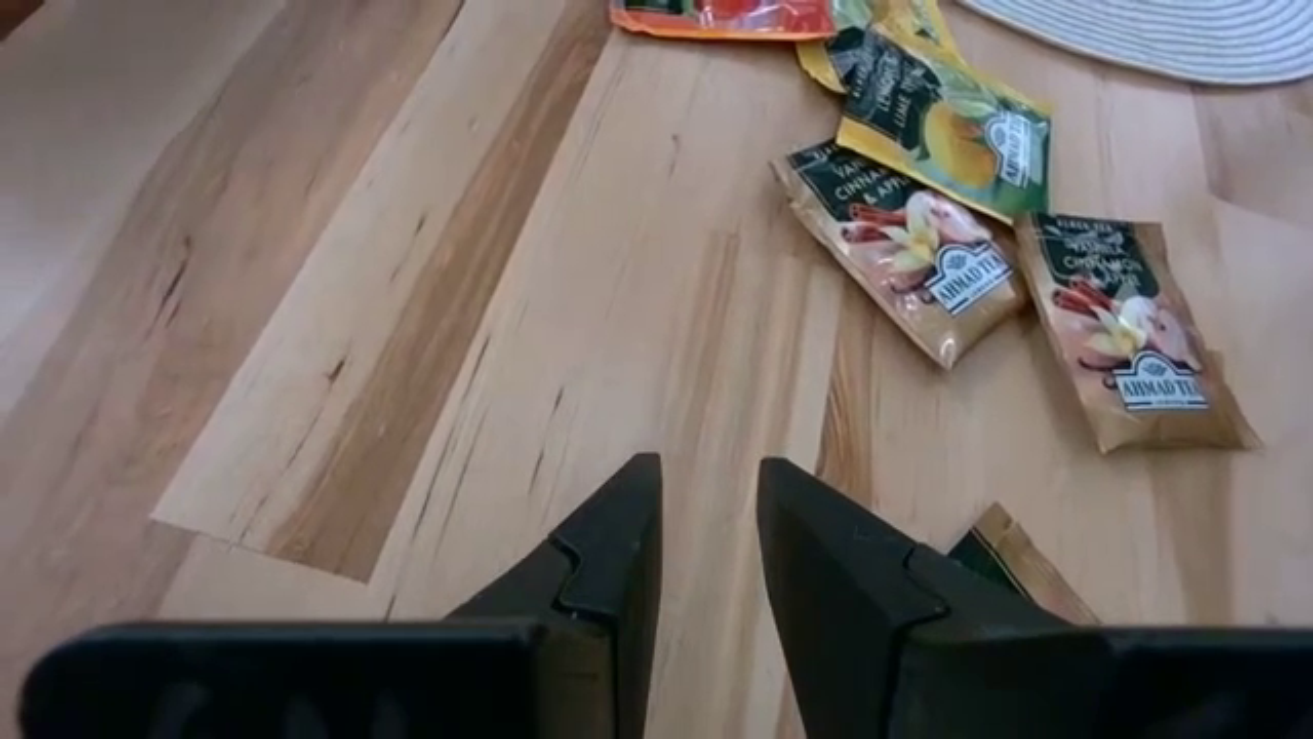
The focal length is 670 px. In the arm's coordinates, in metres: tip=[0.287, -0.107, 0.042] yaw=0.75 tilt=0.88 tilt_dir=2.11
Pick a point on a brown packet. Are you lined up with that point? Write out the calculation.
Brown packet: at (1137, 360)
Where the gripper would land if lowered straight down: (663, 552)
Offset right in the image ~ 0.135 m
Offset up in the image ~ 0.057 m
Image right, in the arm's axes = (cos(yaw), sin(yaw)) = (cos(0.75), sin(0.75)) = (0.732, 0.682)
Image up, in the arm's axes = (-sin(yaw), cos(yaw)) = (-0.682, 0.732)
Move = offset right * image right + offset up * image up = 0.135 * (0.732, 0.682) + 0.057 * (-0.682, 0.732) = (0.060, 0.134) m
New position = tip + move = (0.287, -0.107) + (0.060, 0.134) = (0.347, 0.027) m
Distance to move = sqrt(0.060**2 + 0.134**2) = 0.147 m
Lined up (within 0.02 m)? 0.147 >= 0.02, so no
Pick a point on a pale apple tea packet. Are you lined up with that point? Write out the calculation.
Pale apple tea packet: at (940, 122)
Where the gripper would land if lowered straight down: (663, 552)
Offset right in the image ~ 0.086 m
Offset up in the image ~ 0.136 m
Image right, in the arm's axes = (cos(yaw), sin(yaw)) = (cos(0.75), sin(0.75)) = (0.732, 0.682)
Image up, in the arm's axes = (-sin(yaw), cos(yaw)) = (-0.682, 0.732)
Move = offset right * image right + offset up * image up = 0.086 * (0.732, 0.682) + 0.136 * (-0.682, 0.732) = (-0.030, 0.158) m
New position = tip + move = (0.287, -0.107) + (-0.030, 0.158) = (0.257, 0.051) m
Distance to move = sqrt((-0.030)**2 + 0.158**2) = 0.161 m
Lined up (within 0.02 m)? 0.161 >= 0.02, so no
